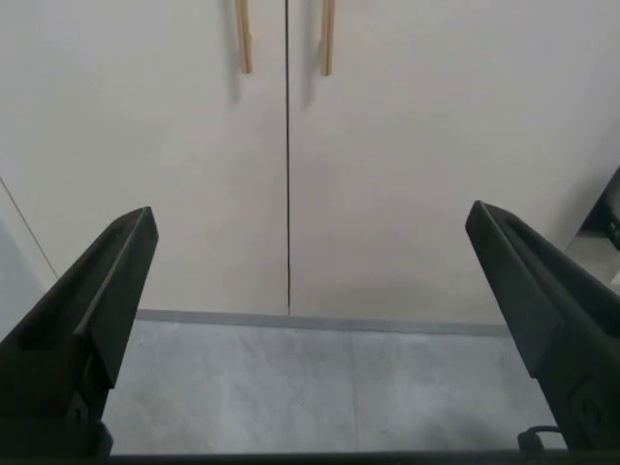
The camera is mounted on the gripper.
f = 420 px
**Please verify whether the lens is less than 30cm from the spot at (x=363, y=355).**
no

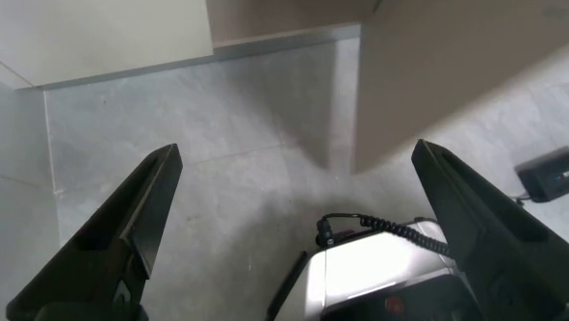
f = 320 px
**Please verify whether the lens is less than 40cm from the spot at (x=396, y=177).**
no

